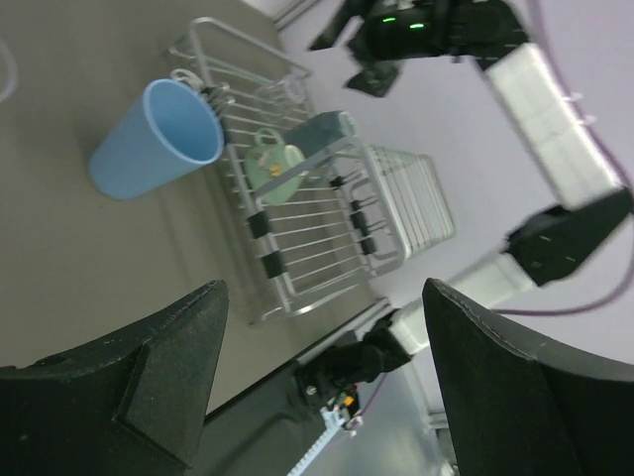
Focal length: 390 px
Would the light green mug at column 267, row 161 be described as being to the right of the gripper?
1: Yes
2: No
2
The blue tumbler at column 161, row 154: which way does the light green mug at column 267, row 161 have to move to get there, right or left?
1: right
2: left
2
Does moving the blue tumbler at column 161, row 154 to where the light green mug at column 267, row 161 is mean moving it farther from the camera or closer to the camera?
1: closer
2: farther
2
